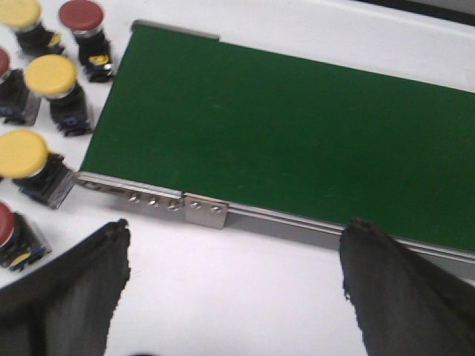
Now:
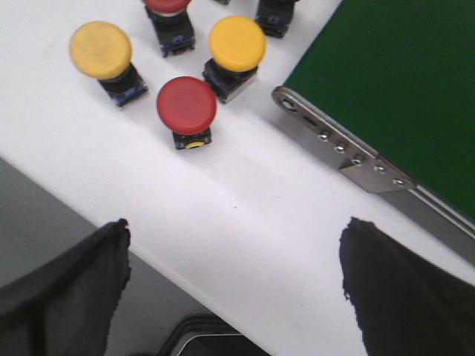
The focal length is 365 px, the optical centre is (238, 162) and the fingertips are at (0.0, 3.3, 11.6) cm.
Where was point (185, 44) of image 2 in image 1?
out of view
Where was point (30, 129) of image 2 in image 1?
out of view
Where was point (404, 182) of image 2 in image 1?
[218, 206]
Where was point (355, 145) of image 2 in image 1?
[159, 194]
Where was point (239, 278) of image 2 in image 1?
out of view
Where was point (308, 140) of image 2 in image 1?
[145, 208]
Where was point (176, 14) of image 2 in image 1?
out of view
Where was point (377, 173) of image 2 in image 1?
[197, 209]
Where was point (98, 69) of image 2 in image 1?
out of view
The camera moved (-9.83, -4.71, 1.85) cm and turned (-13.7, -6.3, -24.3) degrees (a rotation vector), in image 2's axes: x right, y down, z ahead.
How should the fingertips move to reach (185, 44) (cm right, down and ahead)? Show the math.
Same point in image 1: out of view, so can't triangulate
Depth by eye ≈ 29.8 cm
Right of the camera = (x - centre x) × depth / focal length = (185 - 238) × 29.8 / 365 = -4.3 cm
Down from the camera = (y - centre y) × depth / focal length = (44 - 162) × 29.8 / 365 = -9.6 cm
Offset = (right, down, depth) - fingertips = (-4.3, -9.6, 29.8) - (0.0, 3.3, 11.6) = (-4.3, -12.9, 18.2) cm
Between the fingers? no
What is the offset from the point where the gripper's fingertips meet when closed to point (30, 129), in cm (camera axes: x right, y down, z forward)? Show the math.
Same point in image 1: out of view, so can't triangulate
Depth by eye ≈ 29.1 cm
Right of the camera ≈ -16.4 cm
Down from the camera ≈ -2.6 cm
Offset = (right, down, depth) - fingertips = (-16.4, -2.6, 29.1) - (0.0, 3.3, 11.6) = (-16.4, -5.9, 17.5) cm
Between the fingers? no
